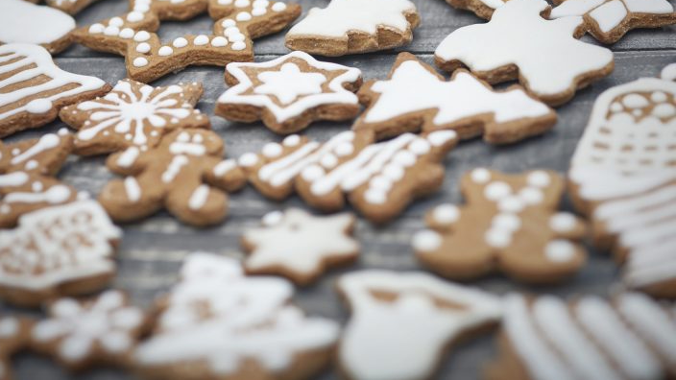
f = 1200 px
- length the white glazed cookie at [449, 105] please
A. 1 centimeter B. 3 centimeters C. 2 centimeters D. 7 centimeters
- D
- What distance is the gingerbread cookie at [188, 47] from the camera at?
A. 44 centimeters B. 463 centimeters C. 97 centimeters D. 212 centimeters
- A
- Can you estimate how long the six-pointed star cookie at [290, 92] is?
A. 5 centimeters B. 8 centimeters C. 3 centimeters
- A
- Tell me the distance between the six-pointed star cookie at [290, 92] and the gingerbread cookie at [188, 47].
A. 19 centimeters B. 5 centimeters C. 10 centimeters D. 3 centimeters
- B
